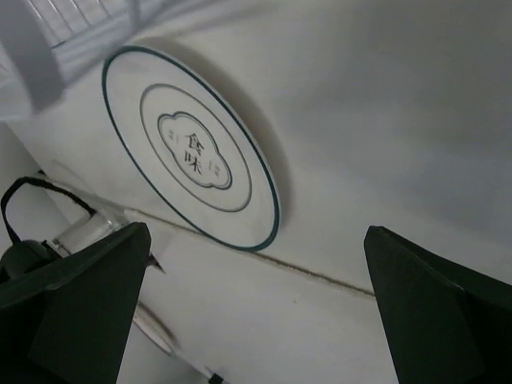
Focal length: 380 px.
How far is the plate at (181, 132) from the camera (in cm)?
28.6
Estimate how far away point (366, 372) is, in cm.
34.7
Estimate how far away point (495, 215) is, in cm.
16.9
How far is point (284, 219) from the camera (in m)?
0.28
